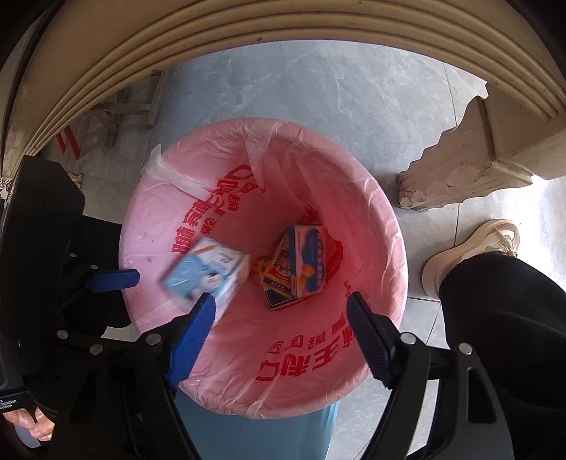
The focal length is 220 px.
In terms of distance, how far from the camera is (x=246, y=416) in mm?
148

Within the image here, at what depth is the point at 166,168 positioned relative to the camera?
166 mm

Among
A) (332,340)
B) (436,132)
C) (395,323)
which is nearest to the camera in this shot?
(395,323)

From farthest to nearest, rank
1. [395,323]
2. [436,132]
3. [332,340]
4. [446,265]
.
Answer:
[436,132] > [446,265] > [332,340] > [395,323]

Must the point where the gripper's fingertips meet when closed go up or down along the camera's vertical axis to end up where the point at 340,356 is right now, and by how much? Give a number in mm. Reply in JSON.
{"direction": "down", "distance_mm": 66}

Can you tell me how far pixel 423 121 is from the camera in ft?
1.129

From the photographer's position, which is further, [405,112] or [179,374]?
[405,112]

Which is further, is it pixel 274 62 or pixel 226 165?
pixel 274 62

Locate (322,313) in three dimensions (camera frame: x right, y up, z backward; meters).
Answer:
(0.057, -0.101, -0.278)

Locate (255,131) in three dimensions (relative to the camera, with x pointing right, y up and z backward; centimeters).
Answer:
(-1.8, 7.8, -14.3)

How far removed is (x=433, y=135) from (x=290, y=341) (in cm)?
47.8

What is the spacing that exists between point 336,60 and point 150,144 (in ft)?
1.804

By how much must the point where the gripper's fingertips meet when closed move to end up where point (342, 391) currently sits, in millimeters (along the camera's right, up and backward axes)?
(46, -78, 0)

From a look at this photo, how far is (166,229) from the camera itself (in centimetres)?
22.4

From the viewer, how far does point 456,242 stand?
0.337m

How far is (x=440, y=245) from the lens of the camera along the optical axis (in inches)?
13.62

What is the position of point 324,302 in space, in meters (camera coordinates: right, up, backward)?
(0.064, -0.091, -0.298)

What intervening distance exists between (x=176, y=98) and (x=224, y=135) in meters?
0.533

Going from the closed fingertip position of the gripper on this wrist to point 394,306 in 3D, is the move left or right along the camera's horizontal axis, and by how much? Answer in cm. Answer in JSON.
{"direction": "right", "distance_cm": 7.4}

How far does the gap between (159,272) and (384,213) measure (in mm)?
232

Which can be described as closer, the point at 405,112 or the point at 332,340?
the point at 332,340

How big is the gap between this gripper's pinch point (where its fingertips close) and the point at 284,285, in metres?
0.231

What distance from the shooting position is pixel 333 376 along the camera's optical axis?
15.0 cm

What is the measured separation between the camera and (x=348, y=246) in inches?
9.52

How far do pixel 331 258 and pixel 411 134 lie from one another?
0.314 metres

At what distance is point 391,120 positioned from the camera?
362 millimetres

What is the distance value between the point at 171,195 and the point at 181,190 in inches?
0.56
